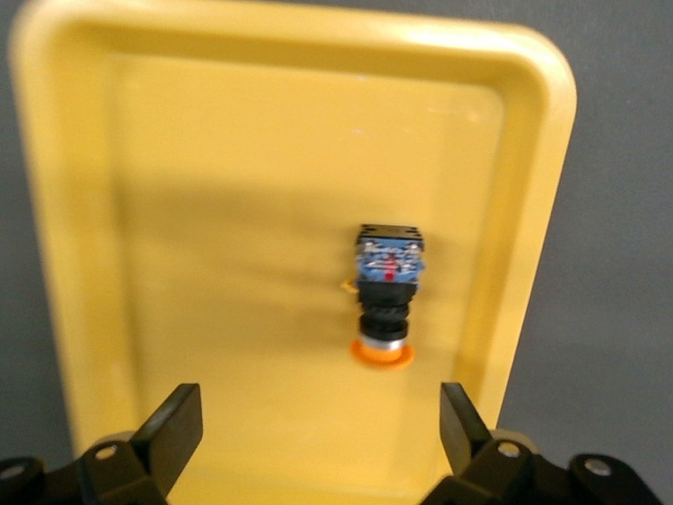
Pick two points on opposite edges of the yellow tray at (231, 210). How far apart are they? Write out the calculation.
Real size ≈ 26.5 cm
Edge pixels: (43, 252), (539, 252)
Apparent size = 539 - 43 = 496 px
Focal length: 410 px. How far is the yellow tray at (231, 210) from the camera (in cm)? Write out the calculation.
Distance from the camera = focal length × real size / apparent size = 410 × 26.5 / 496 = 21.9 cm
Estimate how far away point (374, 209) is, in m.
0.23
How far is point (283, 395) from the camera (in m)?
0.28
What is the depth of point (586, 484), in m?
0.09
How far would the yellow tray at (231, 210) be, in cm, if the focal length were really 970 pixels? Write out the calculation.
Distance from the camera = focal length × real size / apparent size = 970 × 26.5 / 496 = 51.8 cm
